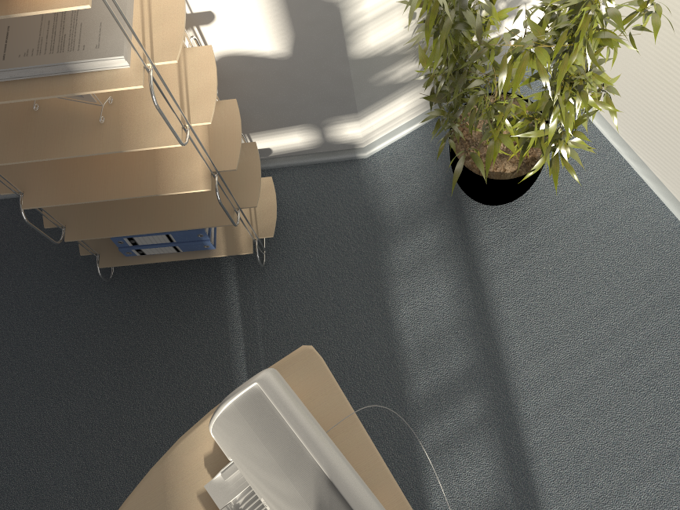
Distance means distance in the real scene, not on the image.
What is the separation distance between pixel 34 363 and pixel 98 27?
144 cm

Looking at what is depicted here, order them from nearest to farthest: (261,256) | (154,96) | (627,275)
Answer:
(154,96), (627,275), (261,256)

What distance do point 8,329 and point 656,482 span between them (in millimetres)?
2264

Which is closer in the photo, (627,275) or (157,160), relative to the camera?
(157,160)

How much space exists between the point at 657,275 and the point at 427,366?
843mm

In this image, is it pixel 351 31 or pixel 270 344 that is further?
pixel 270 344

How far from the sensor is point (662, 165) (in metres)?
2.37

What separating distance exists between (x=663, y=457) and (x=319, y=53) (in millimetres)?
1627

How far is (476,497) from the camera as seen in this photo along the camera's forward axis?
216cm

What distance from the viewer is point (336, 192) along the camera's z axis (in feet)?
8.52

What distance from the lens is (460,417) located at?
2.26m

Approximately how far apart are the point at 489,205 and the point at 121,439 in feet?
4.92

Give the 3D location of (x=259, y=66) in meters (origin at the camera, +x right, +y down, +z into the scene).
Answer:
(-0.25, -0.57, 2.12)

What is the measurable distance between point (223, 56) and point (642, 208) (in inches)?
59.9

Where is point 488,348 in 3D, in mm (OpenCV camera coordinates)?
(497, 314, 2325)

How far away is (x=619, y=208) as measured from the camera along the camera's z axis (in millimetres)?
2446

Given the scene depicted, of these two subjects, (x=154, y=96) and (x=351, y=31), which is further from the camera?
(x=351, y=31)

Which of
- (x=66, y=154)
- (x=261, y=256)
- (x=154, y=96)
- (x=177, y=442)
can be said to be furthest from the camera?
(x=261, y=256)

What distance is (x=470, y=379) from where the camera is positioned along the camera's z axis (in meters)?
2.29

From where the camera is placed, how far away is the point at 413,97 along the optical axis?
8.24 feet

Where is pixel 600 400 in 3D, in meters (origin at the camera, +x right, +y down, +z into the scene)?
(0.84, 0.47, 2.22)

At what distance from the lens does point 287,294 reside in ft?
8.13

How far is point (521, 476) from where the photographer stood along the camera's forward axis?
2.17 m
